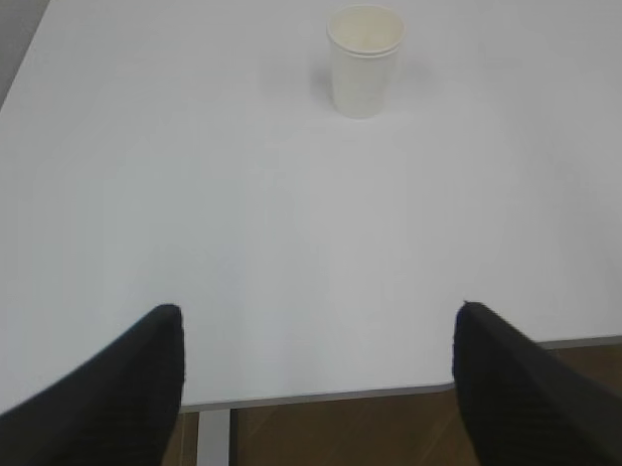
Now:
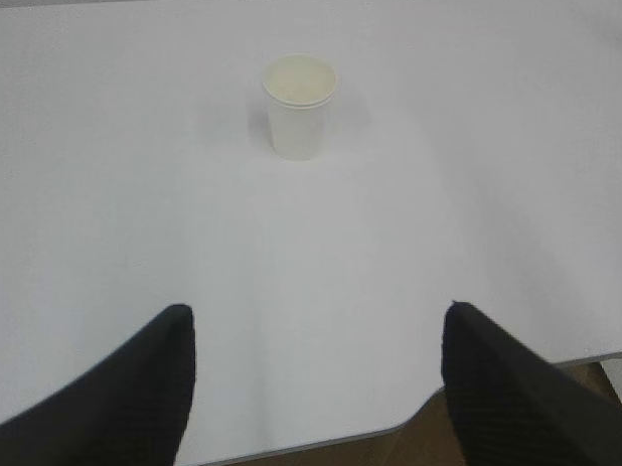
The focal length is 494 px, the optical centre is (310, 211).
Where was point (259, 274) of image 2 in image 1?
[314, 223]
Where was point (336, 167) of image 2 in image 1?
[399, 125]
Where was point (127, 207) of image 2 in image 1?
[188, 154]
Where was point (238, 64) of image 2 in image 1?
[302, 24]
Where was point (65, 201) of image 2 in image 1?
[131, 146]
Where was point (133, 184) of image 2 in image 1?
[195, 133]
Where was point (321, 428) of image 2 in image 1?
[372, 375]
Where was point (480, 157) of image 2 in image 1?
[556, 120]
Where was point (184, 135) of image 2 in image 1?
[247, 89]
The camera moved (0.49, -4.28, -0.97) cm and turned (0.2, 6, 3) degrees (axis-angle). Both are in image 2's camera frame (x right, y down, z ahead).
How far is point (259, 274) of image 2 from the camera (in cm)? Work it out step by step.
Same point in image 1: (314, 223)
Lens distortion: small
With the camera's turn undone = (314, 223) rotated by (-0.2, -6, -3) degrees = (263, 226)
Shift in y = 226 - 274 = -48 px
Pixels from centre = 226 - 211 = 15 px
Depth = (focal length × move down - pixels from centre × move ahead) / shift = (494 × (-4.28) - 15 × (-0.97)) / (-48) = (-2114.32 - (-14.55)) / (-48) = -2099.77 / (-48) = 43.7 cm
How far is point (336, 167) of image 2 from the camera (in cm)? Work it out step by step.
Same point in image 1: (399, 125)
Lens distortion: small
With the camera's turn undone = (399, 125) rotated by (-0.2, -6, -3) degrees = (342, 125)
Shift in y = 125 - 167 = -42 px
Pixels from centre = 125 - 211 = -86 px
Depth = (focal length × move down - pixels from centre × move ahead) / shift = (494 × (-4.28) - (-86) × (-0.97)) / (-42) = (-2114.32 - 83.42) / (-42) = -2197.74 / (-42) = 52.3 cm
